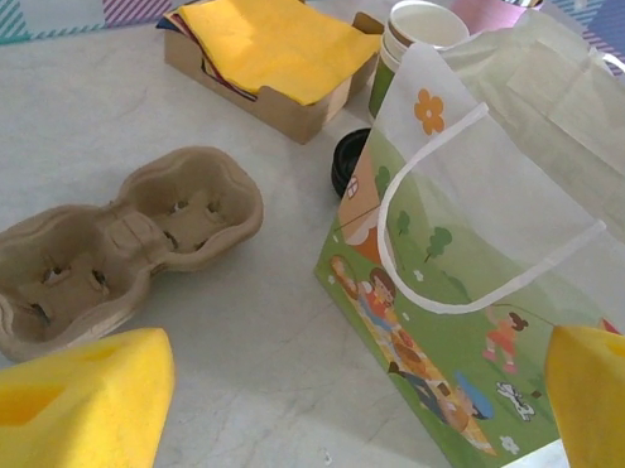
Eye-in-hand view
[request] Relative to the hand, does the brown pulp cup carrier fall on the left or right? Tell me briefly.
[reply] Left, that's it.
[request] Checking: how far is the bag located at 457,254 from my camera right now? Tell me briefly.
[reply] The camera is 11.2 inches from the bag located at 457,254.
[request] Does the bag located at 457,254 lie on the left-hand or right-hand side of the gripper? Tell me briefly.
[reply] Hmm, right.
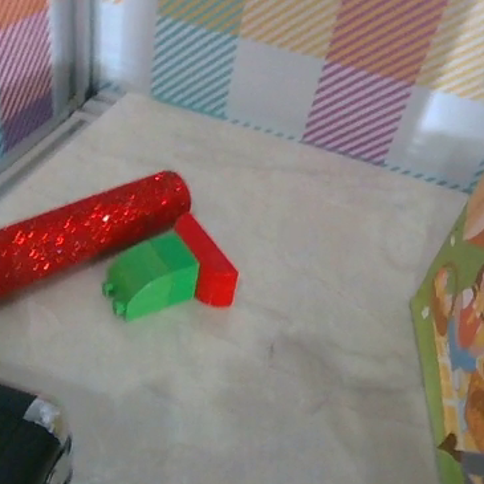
[request] Relative to the hand, does the black case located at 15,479 fall on the left or right? Tell me briefly.
[reply] Left, that's it.
[request] Checking: how far is the black case from my camera right now? Tell me briefly.
[reply] The camera is 7.0 inches from the black case.
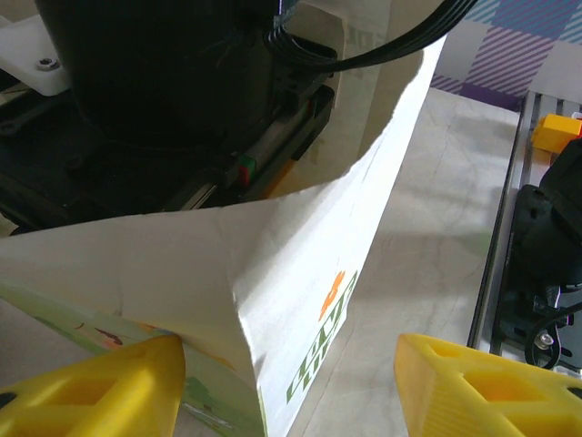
[request] Relative to the hand, does the paper bag located at 193,281 fall on the left or right? Tell me briefly.
[reply] Left, that's it.
[request] Checking: how far is the paper bag located at 193,281 from my camera right now? Answer in a sentence.
[reply] The camera is 2.7 inches from the paper bag located at 193,281.
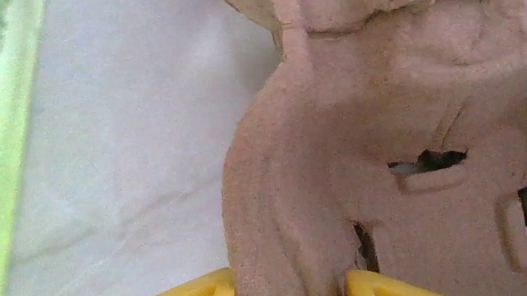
[request] Relative to the hand, does the brown pulp cup carrier fall on the left or right? Tell me briefly.
[reply] Right, that's it.
[request] Checking: how far is the brown pulp cup carrier from my camera right now? Answer in a sentence.
[reply] The camera is 3.9 inches from the brown pulp cup carrier.
